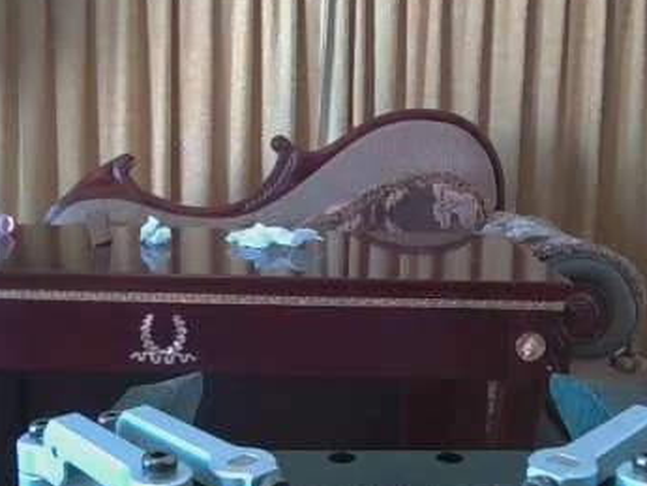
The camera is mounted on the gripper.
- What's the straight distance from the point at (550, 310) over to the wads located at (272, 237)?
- 0.47 metres
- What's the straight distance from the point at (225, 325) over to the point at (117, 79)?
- 2.31 metres
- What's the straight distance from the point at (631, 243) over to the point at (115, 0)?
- 2.48 metres
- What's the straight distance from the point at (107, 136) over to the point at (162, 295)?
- 2.27 metres
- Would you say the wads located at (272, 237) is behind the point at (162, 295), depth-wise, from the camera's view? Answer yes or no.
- Yes
